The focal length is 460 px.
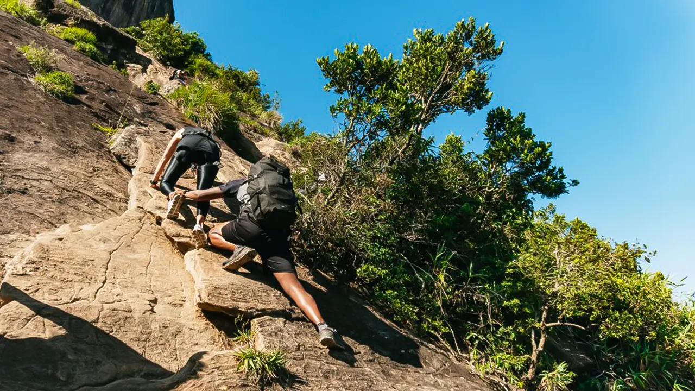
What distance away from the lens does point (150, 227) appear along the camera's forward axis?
6.38 meters

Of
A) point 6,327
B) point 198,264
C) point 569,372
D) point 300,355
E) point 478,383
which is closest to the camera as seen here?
point 6,327

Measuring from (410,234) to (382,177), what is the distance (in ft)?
4.12

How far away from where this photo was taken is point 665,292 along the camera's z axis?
9.24 meters

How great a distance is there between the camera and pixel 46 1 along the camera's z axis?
15641mm

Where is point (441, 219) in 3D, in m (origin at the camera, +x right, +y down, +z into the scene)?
(1.85, 0.47, 9.09)

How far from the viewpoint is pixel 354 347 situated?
549cm

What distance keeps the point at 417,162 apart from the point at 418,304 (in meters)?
2.87

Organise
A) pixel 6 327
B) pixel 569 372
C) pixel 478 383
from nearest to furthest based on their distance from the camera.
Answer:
1. pixel 6 327
2. pixel 478 383
3. pixel 569 372

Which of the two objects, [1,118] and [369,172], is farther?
[369,172]

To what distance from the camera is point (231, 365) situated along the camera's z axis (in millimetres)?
4188

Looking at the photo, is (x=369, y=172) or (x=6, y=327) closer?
(x=6, y=327)

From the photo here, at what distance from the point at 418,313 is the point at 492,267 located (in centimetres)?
223

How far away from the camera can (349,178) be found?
8.89 metres

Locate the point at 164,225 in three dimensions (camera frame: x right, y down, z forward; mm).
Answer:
(-2482, 409, 6289)

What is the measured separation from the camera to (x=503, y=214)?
10.0m

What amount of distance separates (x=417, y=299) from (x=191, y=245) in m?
4.02

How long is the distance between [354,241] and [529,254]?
3.71m

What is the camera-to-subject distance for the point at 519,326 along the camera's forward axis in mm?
8555

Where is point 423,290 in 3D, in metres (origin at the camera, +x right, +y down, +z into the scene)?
(1.35, 1.69, 8.20)

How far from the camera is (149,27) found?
21484 mm

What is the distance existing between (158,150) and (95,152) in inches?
44.3

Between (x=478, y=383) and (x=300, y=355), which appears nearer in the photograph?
(x=300, y=355)
